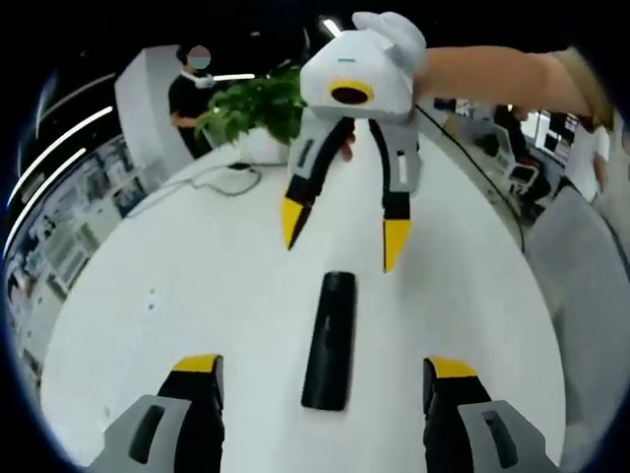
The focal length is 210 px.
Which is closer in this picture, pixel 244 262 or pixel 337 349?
pixel 337 349

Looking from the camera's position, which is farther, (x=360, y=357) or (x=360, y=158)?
(x=360, y=158)

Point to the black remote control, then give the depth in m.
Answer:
(330, 341), 0.186 m

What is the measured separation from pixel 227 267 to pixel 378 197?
29.9 cm

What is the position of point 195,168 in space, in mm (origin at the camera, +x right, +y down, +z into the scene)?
(-594, -391, 760)

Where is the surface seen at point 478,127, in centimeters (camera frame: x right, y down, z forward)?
(272.7, -223.2, 242.1)

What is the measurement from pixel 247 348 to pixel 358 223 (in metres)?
0.246

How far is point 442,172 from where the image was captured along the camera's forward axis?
462 mm

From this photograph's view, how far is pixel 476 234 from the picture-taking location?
0.950ft

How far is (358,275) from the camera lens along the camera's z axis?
0.845 feet

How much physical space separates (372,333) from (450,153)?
303.5 centimetres

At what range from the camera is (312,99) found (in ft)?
0.381

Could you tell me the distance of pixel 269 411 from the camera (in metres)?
0.149

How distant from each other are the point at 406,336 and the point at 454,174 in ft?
1.567

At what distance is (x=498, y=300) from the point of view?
0.198 meters

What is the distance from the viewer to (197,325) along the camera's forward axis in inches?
8.62

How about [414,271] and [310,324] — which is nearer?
[310,324]

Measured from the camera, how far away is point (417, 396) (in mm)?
146
